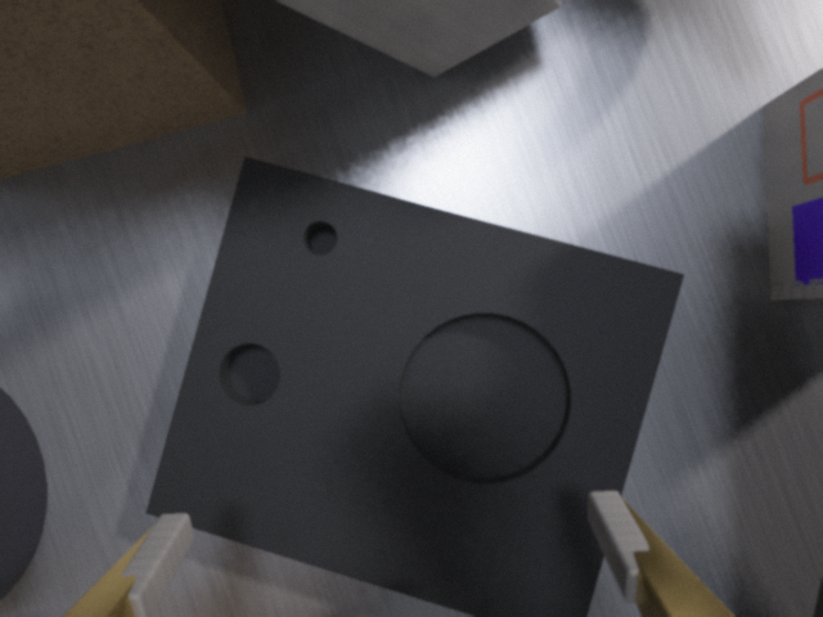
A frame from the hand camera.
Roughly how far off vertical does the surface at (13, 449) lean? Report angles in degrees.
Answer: 0
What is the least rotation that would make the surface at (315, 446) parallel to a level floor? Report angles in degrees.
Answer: 0
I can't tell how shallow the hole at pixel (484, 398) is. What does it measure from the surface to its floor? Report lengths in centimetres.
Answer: 0.5
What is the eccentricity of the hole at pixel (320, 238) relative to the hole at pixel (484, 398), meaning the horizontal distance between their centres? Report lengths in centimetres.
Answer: 6.0
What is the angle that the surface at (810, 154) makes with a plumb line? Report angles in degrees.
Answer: 0
